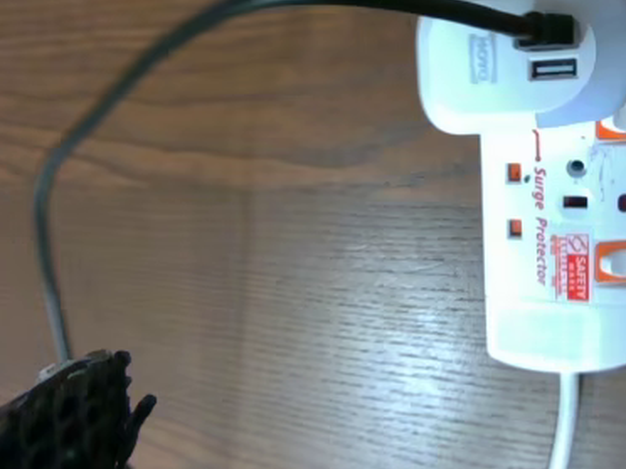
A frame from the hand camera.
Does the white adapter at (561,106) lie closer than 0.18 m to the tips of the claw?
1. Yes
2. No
1
